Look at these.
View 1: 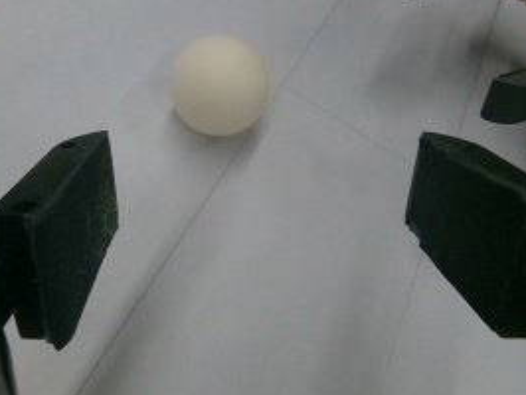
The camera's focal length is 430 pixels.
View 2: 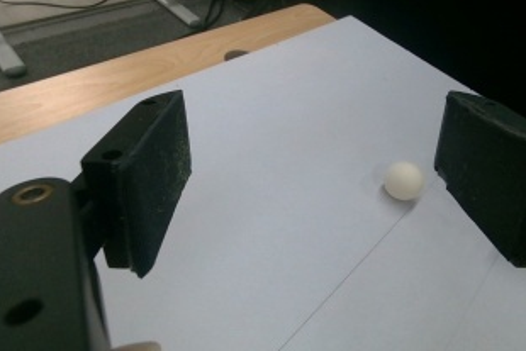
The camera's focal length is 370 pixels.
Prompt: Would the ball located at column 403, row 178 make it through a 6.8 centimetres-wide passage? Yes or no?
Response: Yes.

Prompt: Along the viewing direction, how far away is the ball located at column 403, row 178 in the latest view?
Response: Around 38 centimetres.

